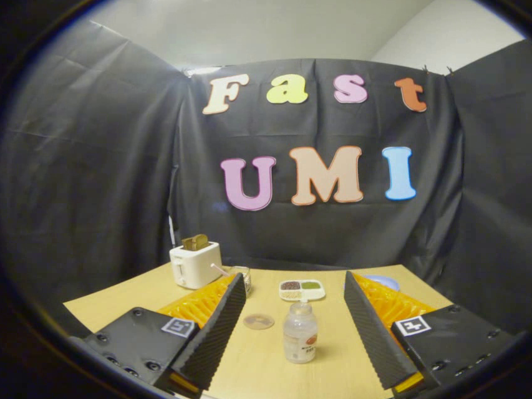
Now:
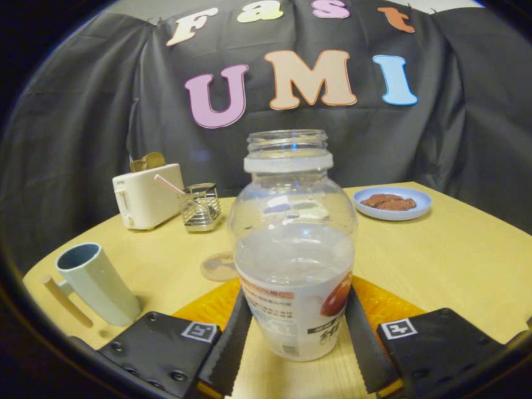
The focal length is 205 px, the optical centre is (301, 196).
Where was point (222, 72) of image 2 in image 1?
[254, 161]
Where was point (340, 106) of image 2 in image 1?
[348, 202]
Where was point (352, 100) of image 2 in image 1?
[359, 196]
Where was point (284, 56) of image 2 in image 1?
[306, 153]
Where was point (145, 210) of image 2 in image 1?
[196, 278]
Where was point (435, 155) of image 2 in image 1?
[425, 240]
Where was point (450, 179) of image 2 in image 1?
[436, 259]
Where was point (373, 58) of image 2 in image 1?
[383, 152]
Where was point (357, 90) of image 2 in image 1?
[365, 186]
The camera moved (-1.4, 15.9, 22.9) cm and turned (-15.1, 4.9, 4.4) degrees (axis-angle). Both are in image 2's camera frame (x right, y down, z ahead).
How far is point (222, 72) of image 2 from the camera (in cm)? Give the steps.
Match in image 1: (254, 161)
Lens distortion: too large to triangulate
Depth ≈ 65.5 cm
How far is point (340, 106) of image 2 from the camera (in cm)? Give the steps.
Match in image 1: (348, 202)
Lens distortion: too large to triangulate
Depth ≈ 68.3 cm
